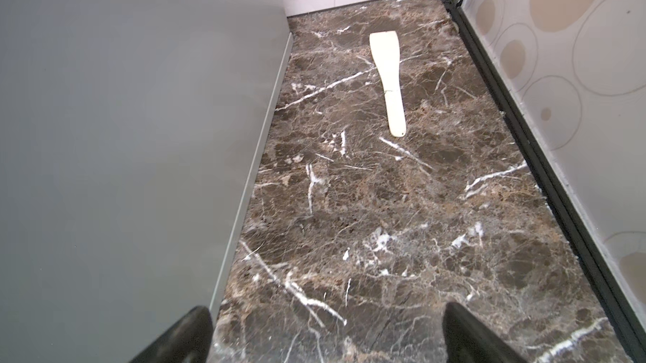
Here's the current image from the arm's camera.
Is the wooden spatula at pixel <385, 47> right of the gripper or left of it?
right
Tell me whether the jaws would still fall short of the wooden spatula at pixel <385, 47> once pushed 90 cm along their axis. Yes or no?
no
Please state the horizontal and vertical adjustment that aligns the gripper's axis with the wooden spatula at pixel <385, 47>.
10.9 cm right, then 9.5 cm up
